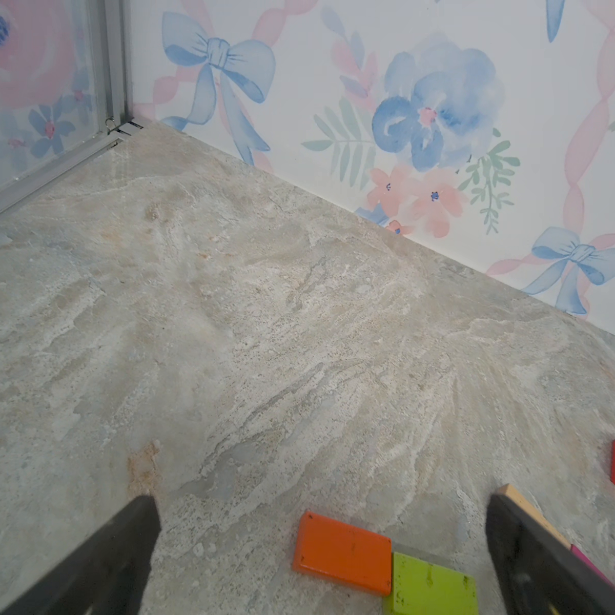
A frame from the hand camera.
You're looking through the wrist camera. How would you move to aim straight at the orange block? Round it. right 1 centimeter, down 13 centimeters
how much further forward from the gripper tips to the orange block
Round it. 6 centimeters
